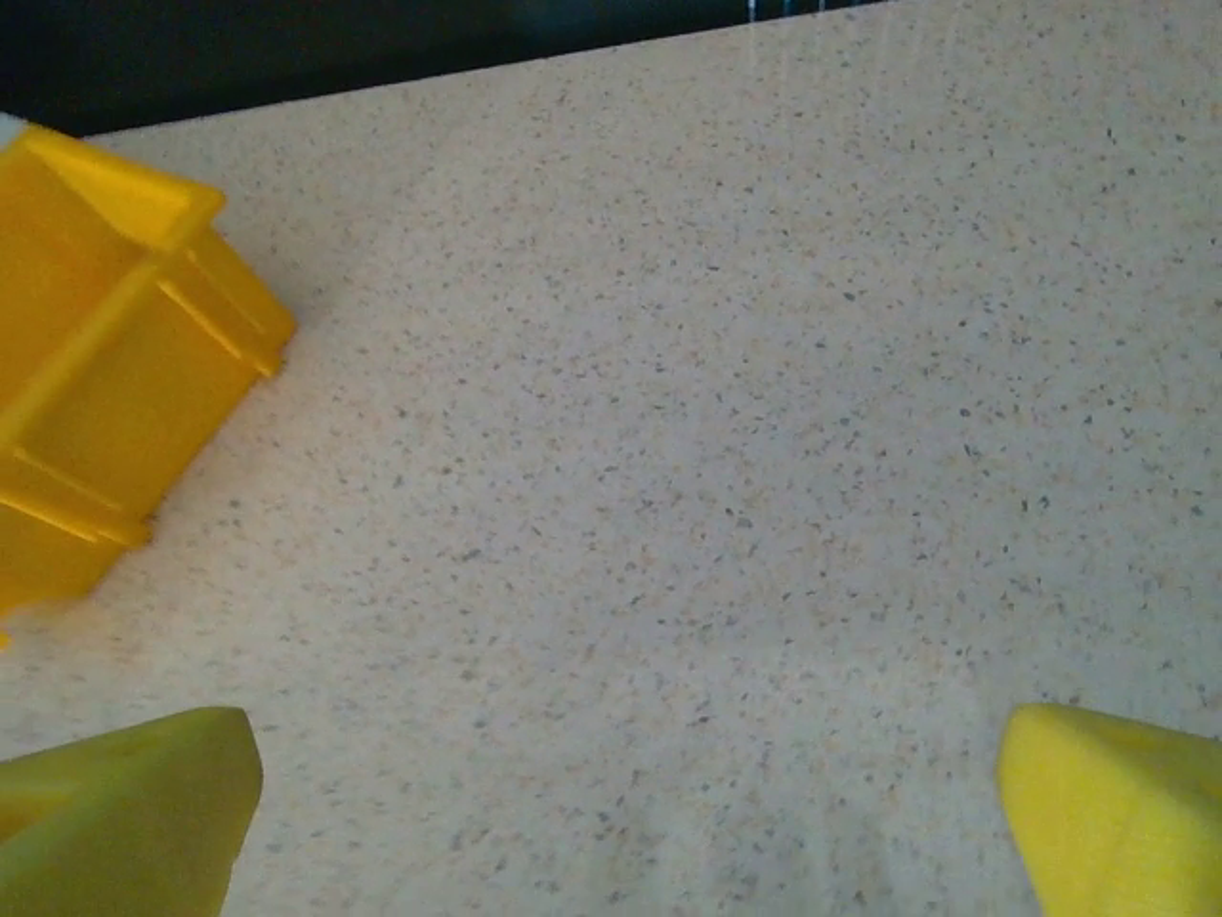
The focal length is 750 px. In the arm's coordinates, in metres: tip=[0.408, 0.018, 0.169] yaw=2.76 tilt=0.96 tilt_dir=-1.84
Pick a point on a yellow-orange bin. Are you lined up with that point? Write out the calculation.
Yellow-orange bin: pixel (105, 365)
Going straight down, the gripper lands at: (705, 814)
Error right in the image ≈ -0.199 m
Error up in the image ≈ 0.144 m
Image right, in the arm's axes = (cos(yaw), sin(yaw)) = (cos(2.76), sin(2.76)) = (-0.928, 0.372)
Image up, in the arm's axes = (-sin(yaw), cos(yaw)) = (-0.372, -0.928)
Move = error right * image right + error up * image up = -0.199 * (-0.928, 0.372) + 0.144 * (-0.372, -0.928) = (0.131, -0.208) m
New position = tip + move = (0.408, 0.018) + (0.131, -0.208) = (0.539, -0.190) m
Length of the move = sqrt(0.131^2 + (-0.208)^2) = 0.246 m
Lined up (within 0.02 m)? 0.246 >= 0.02, so no
